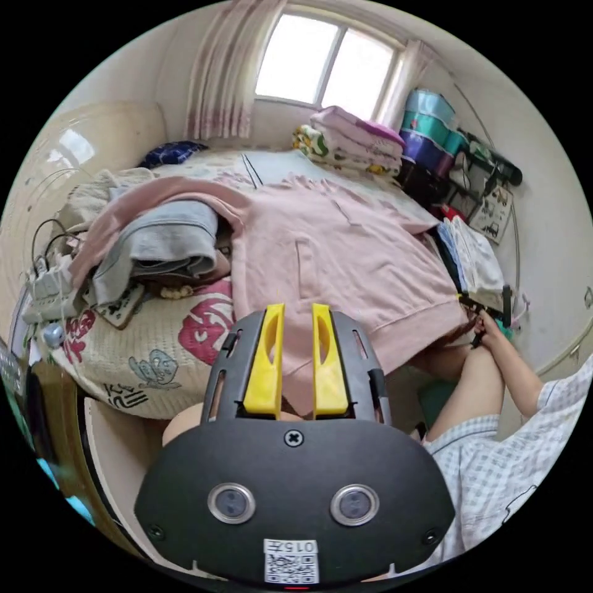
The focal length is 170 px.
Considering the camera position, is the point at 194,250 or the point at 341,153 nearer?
the point at 194,250

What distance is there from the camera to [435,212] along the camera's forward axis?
1665 mm

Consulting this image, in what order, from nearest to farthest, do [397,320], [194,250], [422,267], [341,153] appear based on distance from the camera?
1. [194,250]
2. [397,320]
3. [422,267]
4. [341,153]

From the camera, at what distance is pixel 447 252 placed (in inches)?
24.95

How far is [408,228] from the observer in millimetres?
687

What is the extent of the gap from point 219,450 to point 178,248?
0.307 m

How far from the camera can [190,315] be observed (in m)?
0.271

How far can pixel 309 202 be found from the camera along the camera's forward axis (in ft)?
1.948

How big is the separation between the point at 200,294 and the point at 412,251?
2.250 ft

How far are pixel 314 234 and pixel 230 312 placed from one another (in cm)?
31.1

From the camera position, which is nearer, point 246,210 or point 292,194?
point 246,210

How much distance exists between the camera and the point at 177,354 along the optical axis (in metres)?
0.237

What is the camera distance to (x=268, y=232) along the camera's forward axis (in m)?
0.423

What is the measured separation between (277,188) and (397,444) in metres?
0.808

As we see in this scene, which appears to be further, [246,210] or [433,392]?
[433,392]

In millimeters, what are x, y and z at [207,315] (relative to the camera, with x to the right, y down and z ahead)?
(-158, 22, 280)

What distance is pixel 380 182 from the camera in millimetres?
1328

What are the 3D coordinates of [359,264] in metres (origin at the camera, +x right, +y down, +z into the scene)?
(0.161, -0.102, 0.437)

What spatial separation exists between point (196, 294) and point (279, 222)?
0.297m

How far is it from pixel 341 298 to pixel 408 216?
99.3 cm

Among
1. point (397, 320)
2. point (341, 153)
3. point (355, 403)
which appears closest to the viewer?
point (355, 403)

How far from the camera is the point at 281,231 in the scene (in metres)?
0.435

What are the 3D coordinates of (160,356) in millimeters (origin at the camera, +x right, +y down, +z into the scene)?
(-228, 88, 226)
